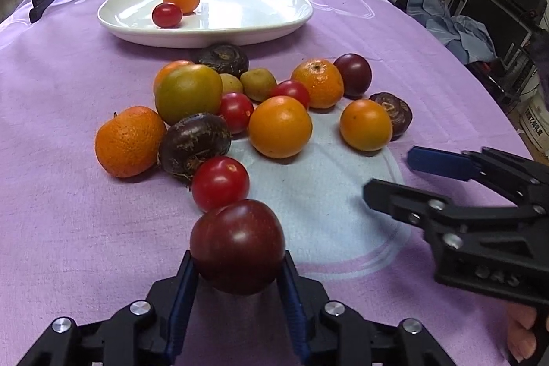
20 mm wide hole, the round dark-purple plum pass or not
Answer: no
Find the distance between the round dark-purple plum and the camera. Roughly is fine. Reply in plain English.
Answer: I'd estimate 96 mm.
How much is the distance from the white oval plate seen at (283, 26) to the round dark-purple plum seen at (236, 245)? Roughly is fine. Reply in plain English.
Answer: About 205 mm apart.
